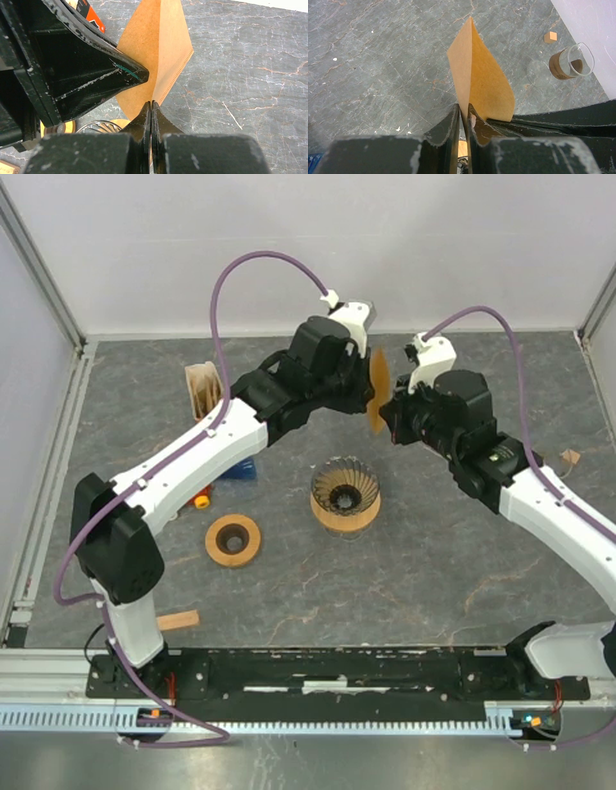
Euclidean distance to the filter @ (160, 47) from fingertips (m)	0.055
